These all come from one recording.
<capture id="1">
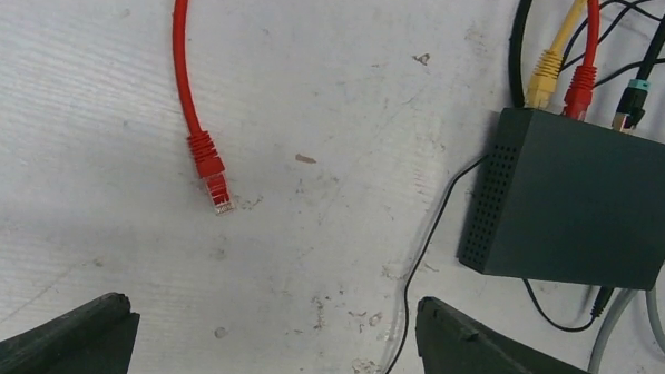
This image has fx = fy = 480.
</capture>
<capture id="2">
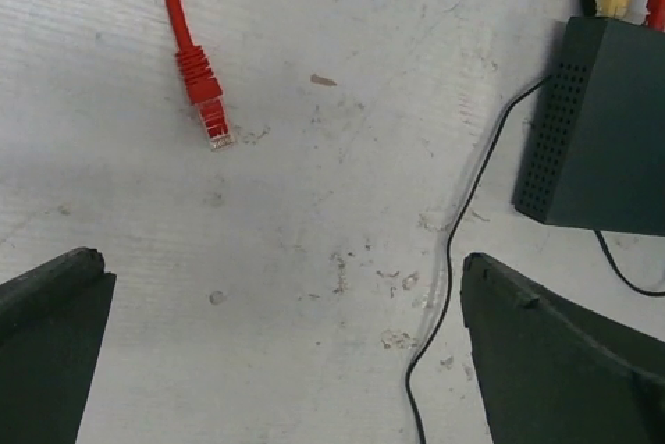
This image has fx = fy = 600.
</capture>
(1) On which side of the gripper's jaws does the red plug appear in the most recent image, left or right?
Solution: right
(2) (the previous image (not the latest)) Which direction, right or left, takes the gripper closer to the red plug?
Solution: right
